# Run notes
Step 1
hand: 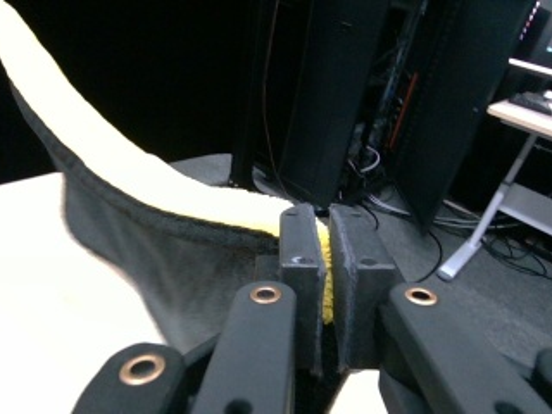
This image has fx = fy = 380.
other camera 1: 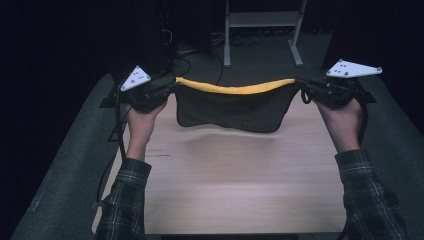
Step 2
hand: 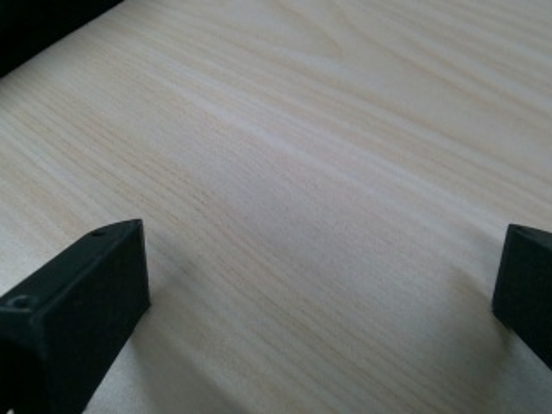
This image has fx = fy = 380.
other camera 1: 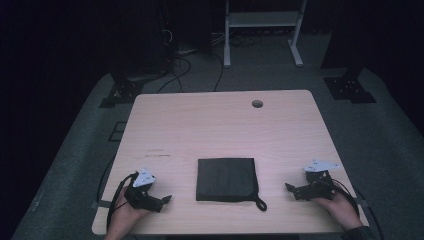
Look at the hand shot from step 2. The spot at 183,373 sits 0.1 m from the camera.
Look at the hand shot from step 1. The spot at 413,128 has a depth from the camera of 1.9 m.
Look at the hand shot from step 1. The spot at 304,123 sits 1.6 m from the camera.
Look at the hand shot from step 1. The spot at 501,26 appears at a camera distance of 1.3 m.
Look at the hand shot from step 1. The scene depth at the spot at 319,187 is 1.7 m.
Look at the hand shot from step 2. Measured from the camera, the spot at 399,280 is 0.1 m away.
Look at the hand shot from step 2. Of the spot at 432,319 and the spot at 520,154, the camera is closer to the spot at 432,319.
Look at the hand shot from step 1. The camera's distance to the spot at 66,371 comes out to 0.4 m.
